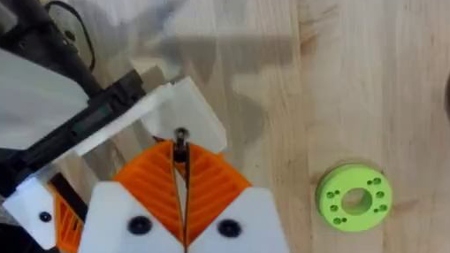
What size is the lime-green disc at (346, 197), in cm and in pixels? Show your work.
Actual size ≈ 9.0 cm
Edges: (316, 197), (392, 197)
Apparent size = 392 - 316 = 76 px
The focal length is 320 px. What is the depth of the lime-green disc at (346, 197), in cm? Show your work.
Depth = focal length * actual size / apparent size = 320 * 9.0 / 76 = 37.9 cm
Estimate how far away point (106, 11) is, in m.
0.371
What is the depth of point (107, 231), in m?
0.120
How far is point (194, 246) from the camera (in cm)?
11.5
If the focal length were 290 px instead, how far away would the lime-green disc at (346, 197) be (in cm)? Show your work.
Depth = focal length * actual size / apparent size = 290 * 9.0 / 76 = 34.3 cm
